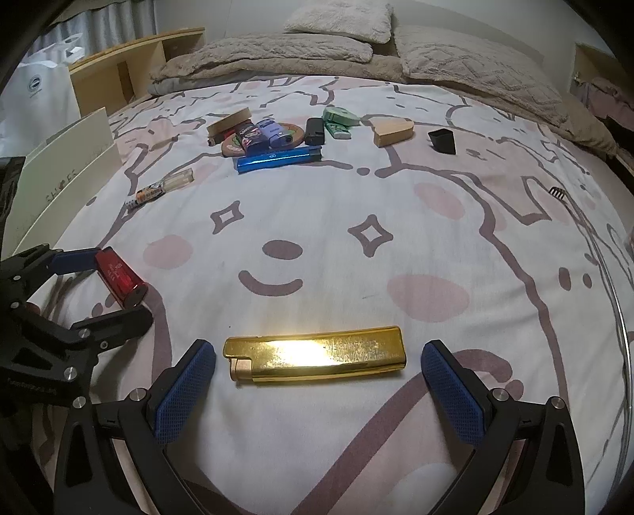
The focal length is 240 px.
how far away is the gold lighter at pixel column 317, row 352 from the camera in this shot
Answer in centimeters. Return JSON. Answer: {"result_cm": 9.6}
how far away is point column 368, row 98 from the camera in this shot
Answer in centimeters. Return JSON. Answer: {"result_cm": 36.5}
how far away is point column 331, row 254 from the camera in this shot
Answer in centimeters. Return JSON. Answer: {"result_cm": 13.7}
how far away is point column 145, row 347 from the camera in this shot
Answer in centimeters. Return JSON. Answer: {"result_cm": 10.1}
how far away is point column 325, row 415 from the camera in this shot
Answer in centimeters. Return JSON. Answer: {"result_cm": 8.5}
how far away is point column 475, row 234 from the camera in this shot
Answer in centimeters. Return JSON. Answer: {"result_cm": 14.6}
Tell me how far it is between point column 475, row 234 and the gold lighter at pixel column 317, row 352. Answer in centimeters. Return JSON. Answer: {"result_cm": 13.6}
